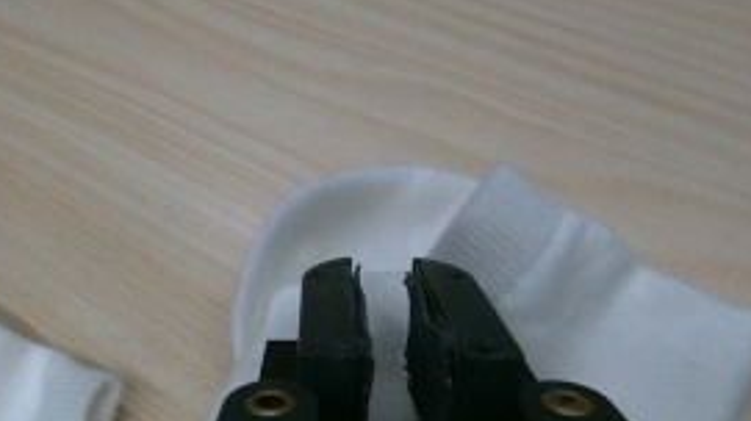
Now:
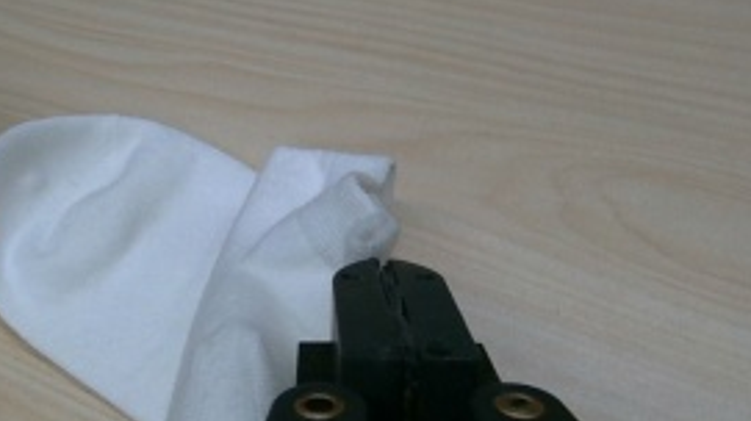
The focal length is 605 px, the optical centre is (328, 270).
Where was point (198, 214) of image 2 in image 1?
hidden
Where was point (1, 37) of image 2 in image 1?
[149, 3]
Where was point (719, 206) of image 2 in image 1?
out of view
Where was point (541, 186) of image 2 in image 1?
out of view
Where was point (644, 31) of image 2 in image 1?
out of view
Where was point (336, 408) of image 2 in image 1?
on the gripper
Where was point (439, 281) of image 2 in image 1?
on the gripper
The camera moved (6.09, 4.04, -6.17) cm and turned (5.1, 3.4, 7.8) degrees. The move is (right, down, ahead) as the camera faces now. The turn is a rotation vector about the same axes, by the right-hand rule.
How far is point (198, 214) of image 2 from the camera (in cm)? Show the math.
Match in image 1: hidden, so can't triangulate
Depth by eye ≈ 18.3 cm
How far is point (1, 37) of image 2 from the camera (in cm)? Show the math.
Match in image 1: (149, 3)
Lens distortion: small
Without the rotation = (149, 3) rotated by (-5.1, -3.4, -7.8) degrees = (85, 89)
Disparity in x = 85 − 1 = 84 px
Pixels from centre = 85 − 328 = -243 px
Depth = (focal length × move right − pixels from centre × move ahead) / disparity = (605 × 6.09 − (-243) × (-6.17)) / 84 = (3684.45 − 1499.31) / 84 = 2185.14 / 84 = 26.0 cm
